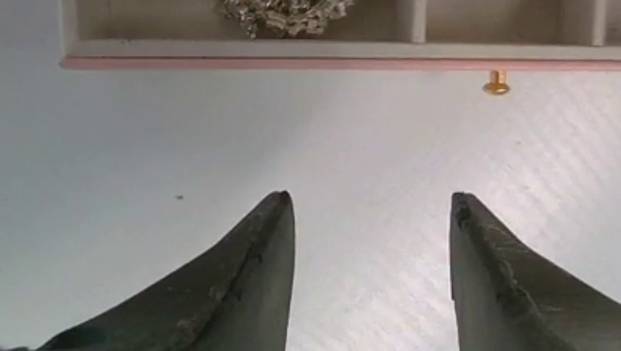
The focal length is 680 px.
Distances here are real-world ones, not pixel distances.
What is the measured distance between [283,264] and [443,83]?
96 millimetres

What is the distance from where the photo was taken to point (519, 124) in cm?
20.5

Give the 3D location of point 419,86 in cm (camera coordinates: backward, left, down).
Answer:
(-20.0, -3.3, -2.7)

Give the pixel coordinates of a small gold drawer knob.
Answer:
(496, 82)

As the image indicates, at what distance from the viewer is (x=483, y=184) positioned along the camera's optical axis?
8.21 inches

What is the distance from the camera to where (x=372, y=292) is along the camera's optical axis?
213 mm

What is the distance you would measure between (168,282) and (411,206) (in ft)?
0.394

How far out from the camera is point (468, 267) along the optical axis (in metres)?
0.111

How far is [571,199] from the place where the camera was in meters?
0.212

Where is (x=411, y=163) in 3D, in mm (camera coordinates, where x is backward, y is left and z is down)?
(-205, -31, -4)

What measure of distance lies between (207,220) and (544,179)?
0.346ft

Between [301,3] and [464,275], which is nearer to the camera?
[464,275]

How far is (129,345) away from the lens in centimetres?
7.3

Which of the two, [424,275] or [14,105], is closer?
[14,105]

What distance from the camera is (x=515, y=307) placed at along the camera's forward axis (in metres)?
0.083

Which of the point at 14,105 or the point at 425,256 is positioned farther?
the point at 425,256

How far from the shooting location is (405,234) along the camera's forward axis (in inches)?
8.26

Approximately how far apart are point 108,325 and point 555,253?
169 mm
